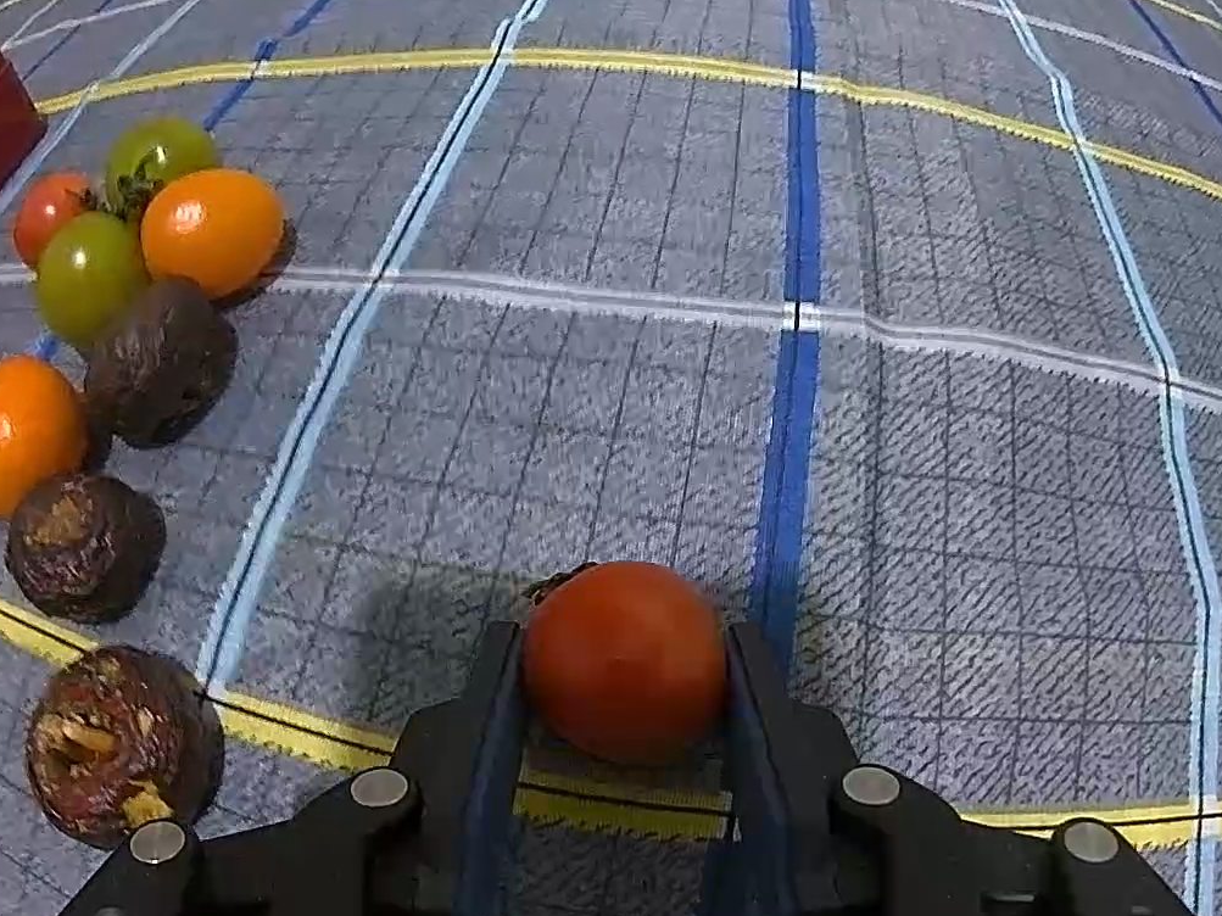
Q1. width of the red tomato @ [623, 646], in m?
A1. 0.030 m

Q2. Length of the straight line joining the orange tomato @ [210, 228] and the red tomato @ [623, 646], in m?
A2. 0.141 m

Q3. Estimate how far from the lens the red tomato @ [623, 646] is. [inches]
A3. 4.1 in

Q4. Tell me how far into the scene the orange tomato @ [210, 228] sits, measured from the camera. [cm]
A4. 15.8 cm

